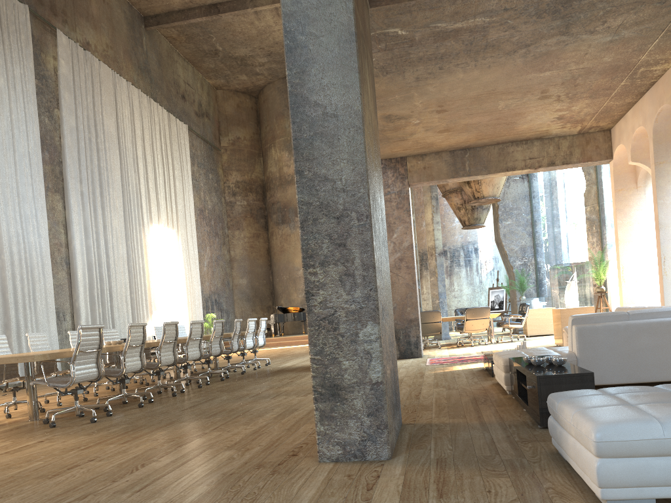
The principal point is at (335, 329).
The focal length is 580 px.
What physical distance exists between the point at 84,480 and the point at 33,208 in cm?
1141

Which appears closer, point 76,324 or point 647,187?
point 76,324

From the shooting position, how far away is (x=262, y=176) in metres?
27.1

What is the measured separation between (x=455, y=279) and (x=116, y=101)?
46.7 ft

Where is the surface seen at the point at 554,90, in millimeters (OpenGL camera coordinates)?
(3093, 3388, -8150)

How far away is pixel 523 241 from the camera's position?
55.1ft

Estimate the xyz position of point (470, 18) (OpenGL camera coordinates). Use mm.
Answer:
(1398, 3212, -5951)

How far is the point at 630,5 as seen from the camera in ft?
19.5

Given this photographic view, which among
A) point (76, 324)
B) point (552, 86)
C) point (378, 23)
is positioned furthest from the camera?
point (76, 324)

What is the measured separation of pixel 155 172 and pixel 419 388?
15.3 m

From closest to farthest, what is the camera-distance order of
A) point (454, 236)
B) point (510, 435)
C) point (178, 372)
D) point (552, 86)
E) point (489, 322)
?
point (510, 435)
point (552, 86)
point (178, 372)
point (489, 322)
point (454, 236)

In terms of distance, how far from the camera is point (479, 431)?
404 centimetres

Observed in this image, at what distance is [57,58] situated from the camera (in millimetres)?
14360

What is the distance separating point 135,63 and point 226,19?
12.3ft

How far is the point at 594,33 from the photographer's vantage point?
6.52 meters

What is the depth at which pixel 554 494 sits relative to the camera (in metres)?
2.58

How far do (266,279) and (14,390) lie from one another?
1993cm

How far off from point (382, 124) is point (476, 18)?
312cm

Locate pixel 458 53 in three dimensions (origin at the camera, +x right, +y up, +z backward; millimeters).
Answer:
(1436, 3227, -6731)

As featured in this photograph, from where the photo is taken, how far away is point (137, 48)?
61.8 feet

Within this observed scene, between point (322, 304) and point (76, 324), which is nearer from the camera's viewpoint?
point (322, 304)

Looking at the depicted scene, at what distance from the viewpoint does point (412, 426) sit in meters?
4.43
